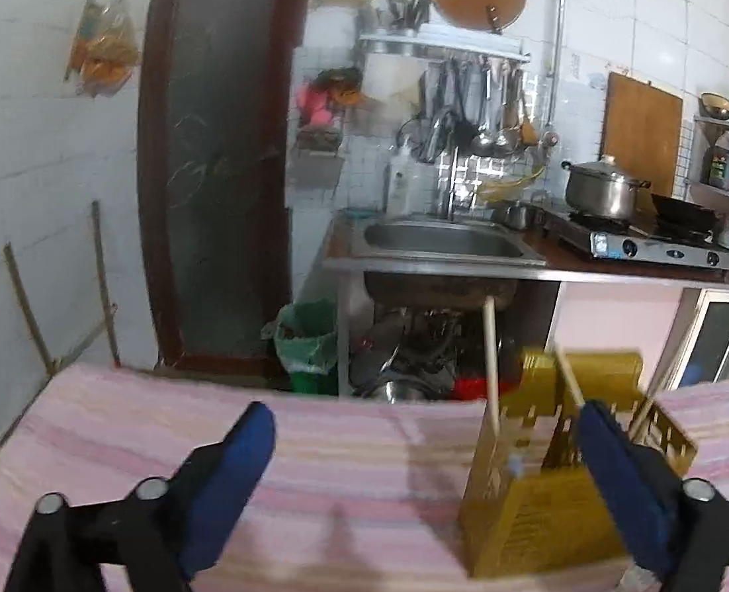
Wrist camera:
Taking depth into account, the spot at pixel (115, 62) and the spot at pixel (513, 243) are 1.61 metres apart.
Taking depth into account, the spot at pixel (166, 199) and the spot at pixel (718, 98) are 2.40 metres apart.
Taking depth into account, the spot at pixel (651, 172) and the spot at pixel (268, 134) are 1.56 metres apart.
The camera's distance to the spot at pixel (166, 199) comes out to 1.46 metres.
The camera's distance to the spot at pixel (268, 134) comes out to 1.37 metres.
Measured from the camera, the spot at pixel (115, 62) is 1.16 metres away.
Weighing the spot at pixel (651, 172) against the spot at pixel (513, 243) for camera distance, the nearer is the spot at pixel (513, 243).
